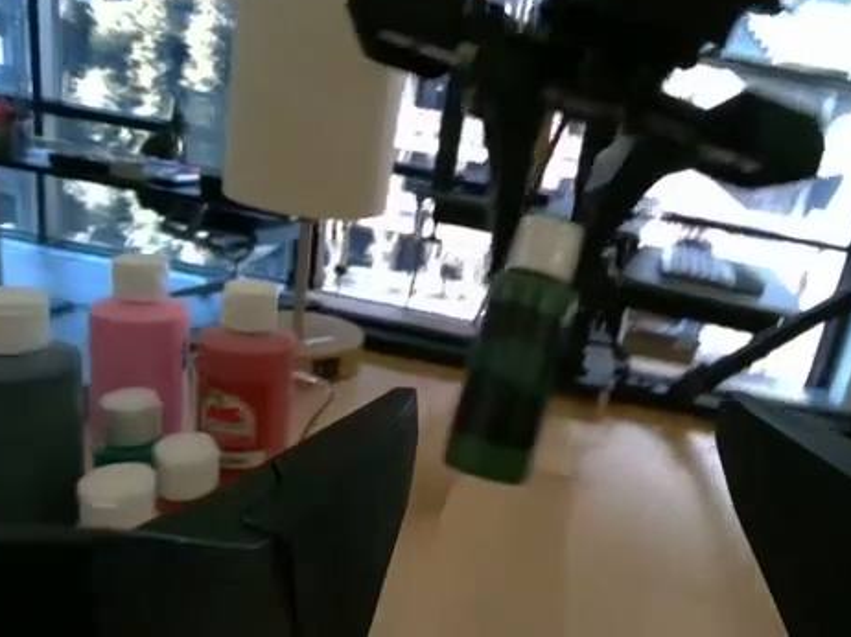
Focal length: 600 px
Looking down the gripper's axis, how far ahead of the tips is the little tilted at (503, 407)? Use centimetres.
6.6

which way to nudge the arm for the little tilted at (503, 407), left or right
left

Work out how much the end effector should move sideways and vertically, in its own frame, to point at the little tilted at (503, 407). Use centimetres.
1.2 to the left, 3.5 down

